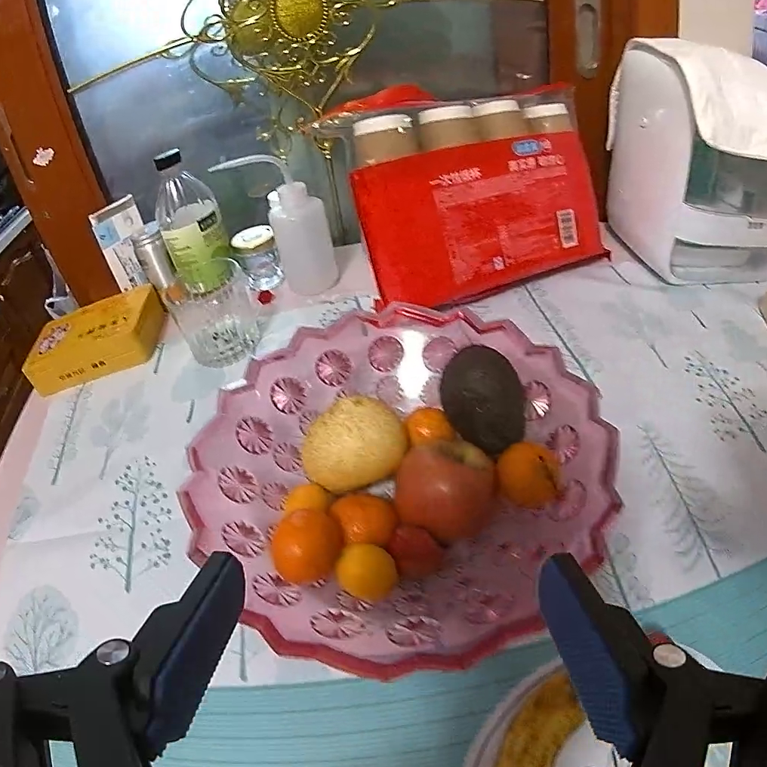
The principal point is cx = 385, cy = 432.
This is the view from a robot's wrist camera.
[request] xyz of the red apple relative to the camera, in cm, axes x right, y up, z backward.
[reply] 3.5, -3.0, -27.3
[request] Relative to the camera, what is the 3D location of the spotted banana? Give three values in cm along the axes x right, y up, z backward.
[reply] 7.4, -17.0, -19.0
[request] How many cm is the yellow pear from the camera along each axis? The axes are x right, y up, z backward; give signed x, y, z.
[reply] -2.0, -0.2, -29.0
